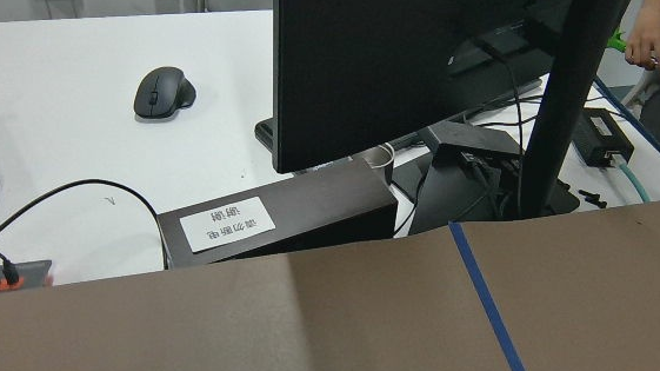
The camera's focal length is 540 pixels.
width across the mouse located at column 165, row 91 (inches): 3.1
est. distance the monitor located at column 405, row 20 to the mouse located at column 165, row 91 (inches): 17.3
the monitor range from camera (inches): 16.9
